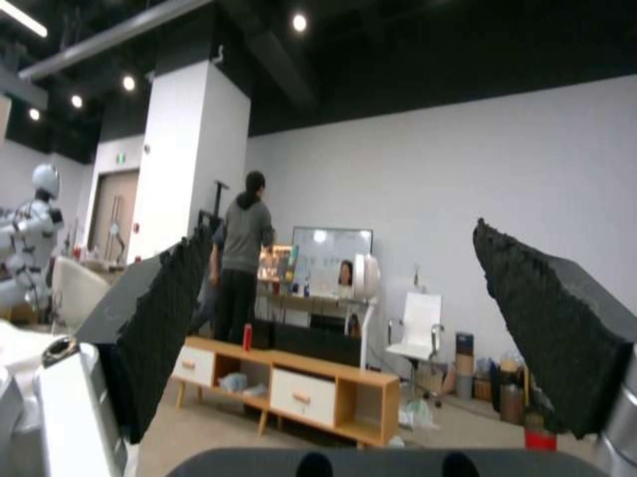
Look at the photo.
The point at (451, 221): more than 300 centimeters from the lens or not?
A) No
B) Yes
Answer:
B) Yes
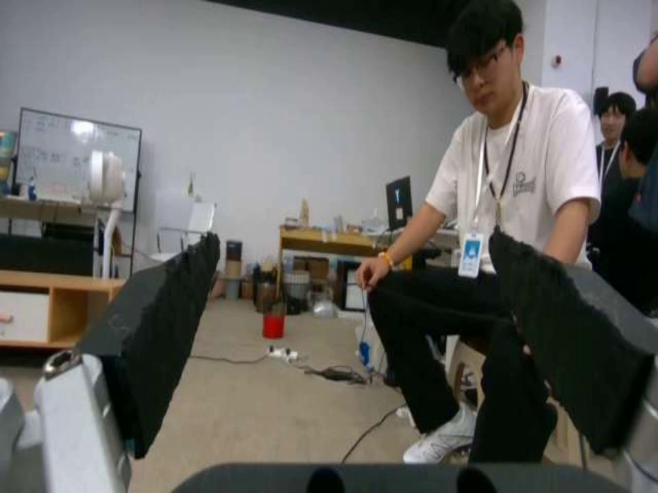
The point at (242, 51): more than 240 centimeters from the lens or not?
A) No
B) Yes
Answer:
B) Yes
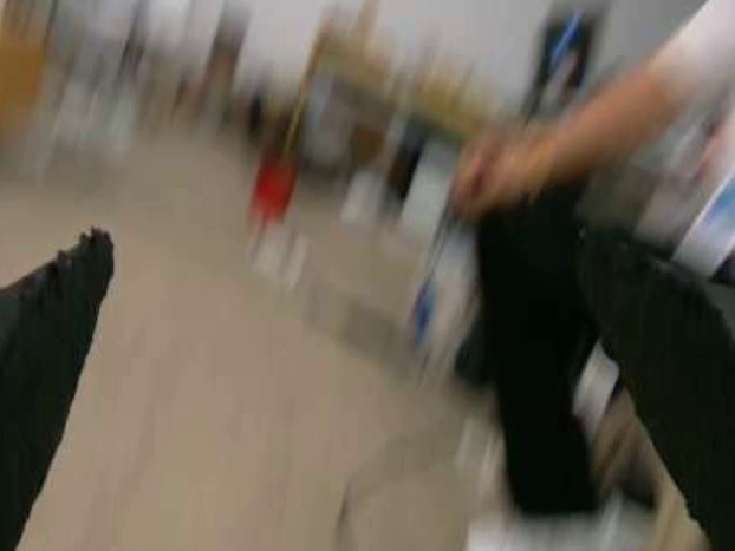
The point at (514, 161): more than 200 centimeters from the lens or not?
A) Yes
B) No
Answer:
B) No
